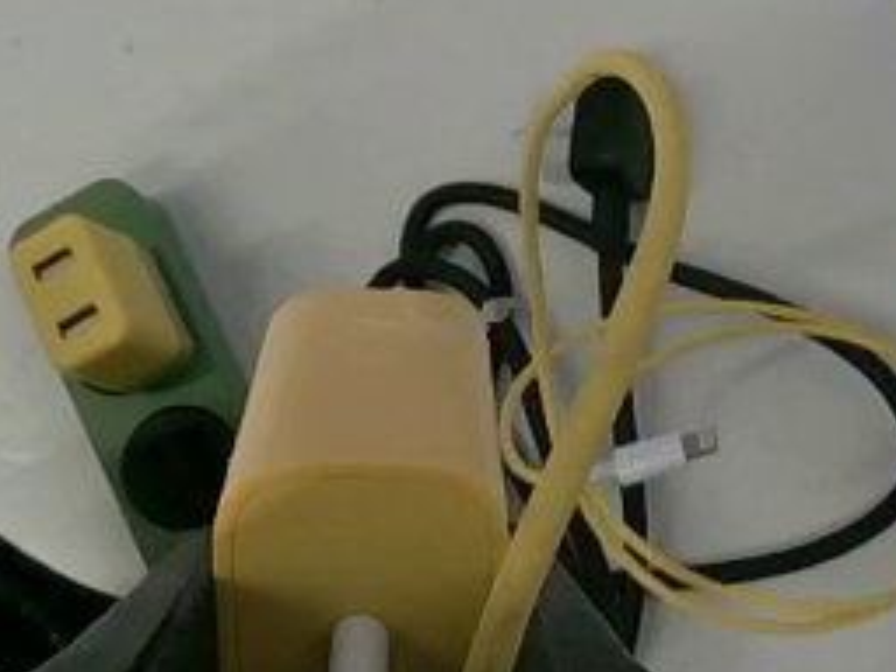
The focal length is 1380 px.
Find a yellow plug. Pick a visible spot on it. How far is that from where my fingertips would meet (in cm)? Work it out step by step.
Where the fingertips would meet: pixel (363, 570), depth ~ 14.9 cm
Yellow plug: pixel (110, 327), depth ~ 37.8 cm
Ahead = object depth - fingertip depth = 37.8 - 14.9 = 22.9 cm
Right of the fingertips ~ -7.8 cm
Down from the fingertips ~ -3.8 cm
Distance = sqrt(ahead**2 + right**2 + down**2) = sqrt(22.9**2 + (-7.8)**2 + (-3.8)**2) = 24.5 cm
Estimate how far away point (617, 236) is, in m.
0.409
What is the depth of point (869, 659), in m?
0.395
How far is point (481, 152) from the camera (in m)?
0.435
